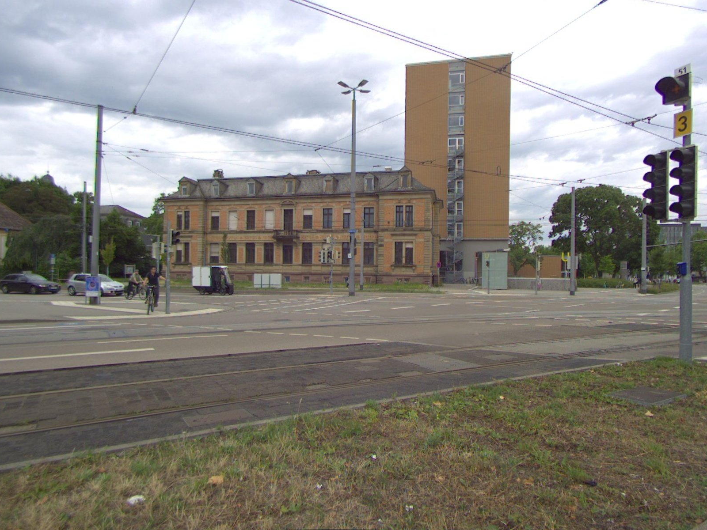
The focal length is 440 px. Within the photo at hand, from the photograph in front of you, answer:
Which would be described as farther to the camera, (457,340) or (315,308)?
(315,308)

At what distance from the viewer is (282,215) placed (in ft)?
182

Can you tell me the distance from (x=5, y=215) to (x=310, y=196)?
159ft

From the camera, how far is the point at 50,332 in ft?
32.5

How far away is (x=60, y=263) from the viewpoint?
5515cm

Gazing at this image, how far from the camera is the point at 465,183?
76906mm

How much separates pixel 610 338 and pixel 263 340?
831cm

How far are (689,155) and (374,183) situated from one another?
4710 cm

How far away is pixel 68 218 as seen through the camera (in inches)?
2385

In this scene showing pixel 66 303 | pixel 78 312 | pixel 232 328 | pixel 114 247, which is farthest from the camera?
pixel 114 247

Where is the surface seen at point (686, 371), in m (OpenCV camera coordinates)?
(4.92, 1.52, 6.63)

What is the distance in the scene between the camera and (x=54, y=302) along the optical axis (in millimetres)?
18022

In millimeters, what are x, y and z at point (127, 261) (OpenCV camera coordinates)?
(-34135, -574, 64437)

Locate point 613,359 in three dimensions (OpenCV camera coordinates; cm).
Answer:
(430, 151, 735)

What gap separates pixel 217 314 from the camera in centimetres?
1541

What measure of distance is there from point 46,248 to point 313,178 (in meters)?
36.7

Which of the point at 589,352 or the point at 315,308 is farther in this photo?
the point at 315,308

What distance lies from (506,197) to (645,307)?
57354mm

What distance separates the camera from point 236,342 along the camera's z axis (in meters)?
9.09

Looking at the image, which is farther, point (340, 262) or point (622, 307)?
point (340, 262)

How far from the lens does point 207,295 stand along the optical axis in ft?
86.7

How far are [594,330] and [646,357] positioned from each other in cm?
537

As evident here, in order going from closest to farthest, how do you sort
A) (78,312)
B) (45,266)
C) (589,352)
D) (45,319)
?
(589,352)
(45,319)
(78,312)
(45,266)
